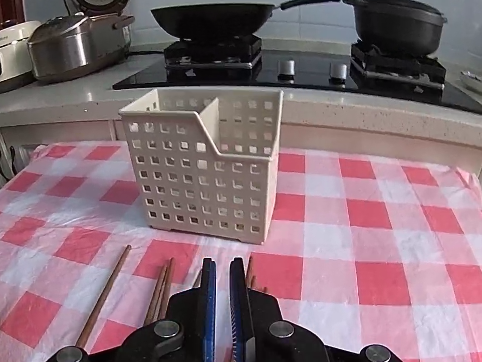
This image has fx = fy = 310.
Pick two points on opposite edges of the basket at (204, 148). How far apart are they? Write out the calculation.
True size ≈ 16.0 cm
Edges: (192, 232), (202, 88)
Size in the image = √((202 − 192)² + (232 − 88)²) = 144 px
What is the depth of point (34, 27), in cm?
81.6
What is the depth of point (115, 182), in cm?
45.8
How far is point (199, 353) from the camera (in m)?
0.071
